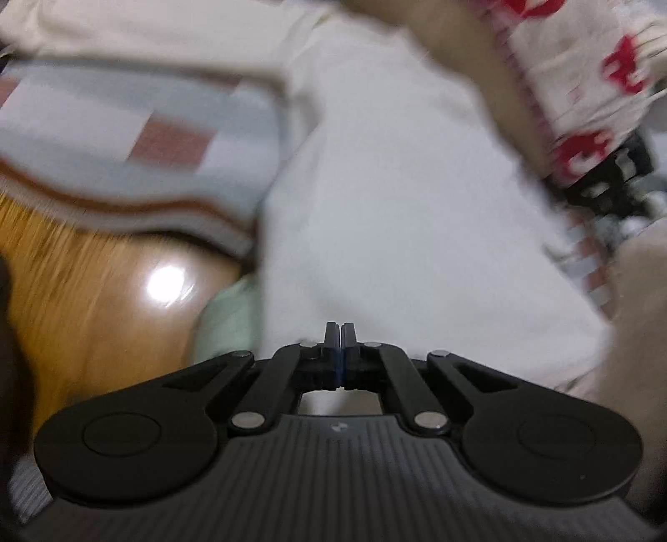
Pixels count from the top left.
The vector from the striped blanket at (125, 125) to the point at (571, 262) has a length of 1228 mm.
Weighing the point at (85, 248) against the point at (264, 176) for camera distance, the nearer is the point at (85, 248).
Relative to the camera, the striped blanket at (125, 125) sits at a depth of 200 mm.
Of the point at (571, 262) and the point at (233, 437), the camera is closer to the point at (233, 437).
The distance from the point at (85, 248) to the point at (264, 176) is 163 mm.
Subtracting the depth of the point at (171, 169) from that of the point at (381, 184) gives 128 mm.
